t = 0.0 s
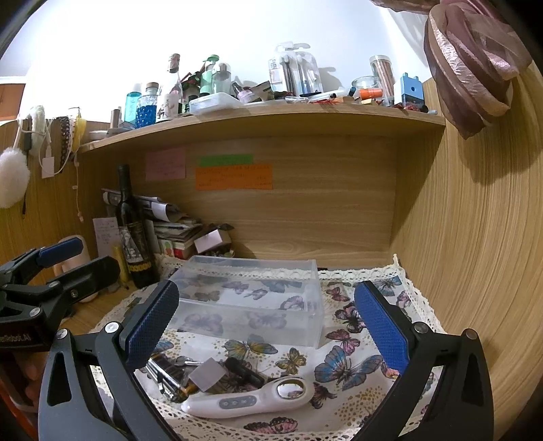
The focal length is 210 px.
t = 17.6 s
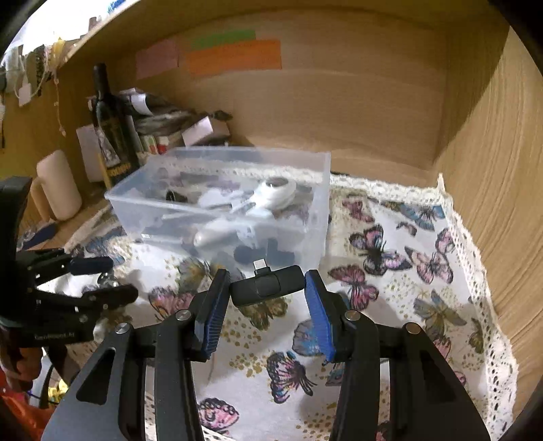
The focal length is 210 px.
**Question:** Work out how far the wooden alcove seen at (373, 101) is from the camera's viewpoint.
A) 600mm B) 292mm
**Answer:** B) 292mm

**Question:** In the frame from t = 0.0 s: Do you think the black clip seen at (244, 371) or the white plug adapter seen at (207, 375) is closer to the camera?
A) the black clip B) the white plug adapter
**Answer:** B) the white plug adapter

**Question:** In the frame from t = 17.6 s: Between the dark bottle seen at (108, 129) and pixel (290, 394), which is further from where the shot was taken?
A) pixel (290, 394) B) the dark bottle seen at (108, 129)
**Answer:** B) the dark bottle seen at (108, 129)

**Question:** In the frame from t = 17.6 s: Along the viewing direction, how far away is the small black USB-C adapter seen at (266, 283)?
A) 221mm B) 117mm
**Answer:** B) 117mm

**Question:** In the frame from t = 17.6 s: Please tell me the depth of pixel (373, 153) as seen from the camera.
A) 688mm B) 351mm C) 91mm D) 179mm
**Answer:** B) 351mm

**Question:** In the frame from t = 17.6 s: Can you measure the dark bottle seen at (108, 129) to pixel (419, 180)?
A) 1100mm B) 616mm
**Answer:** B) 616mm

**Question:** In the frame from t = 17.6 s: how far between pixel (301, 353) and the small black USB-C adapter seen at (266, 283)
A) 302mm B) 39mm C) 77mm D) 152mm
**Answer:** C) 77mm

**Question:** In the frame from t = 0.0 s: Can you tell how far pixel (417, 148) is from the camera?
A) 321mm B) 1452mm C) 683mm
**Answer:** A) 321mm

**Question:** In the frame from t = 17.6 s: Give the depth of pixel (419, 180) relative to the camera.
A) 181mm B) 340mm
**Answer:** B) 340mm

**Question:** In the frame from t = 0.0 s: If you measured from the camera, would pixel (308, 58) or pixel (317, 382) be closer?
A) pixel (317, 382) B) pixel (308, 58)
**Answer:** A) pixel (317, 382)

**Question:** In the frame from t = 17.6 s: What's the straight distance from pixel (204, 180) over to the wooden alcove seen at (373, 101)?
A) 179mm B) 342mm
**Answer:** B) 342mm

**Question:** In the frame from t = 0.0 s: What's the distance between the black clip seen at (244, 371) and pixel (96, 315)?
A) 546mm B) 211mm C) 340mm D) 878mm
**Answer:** C) 340mm

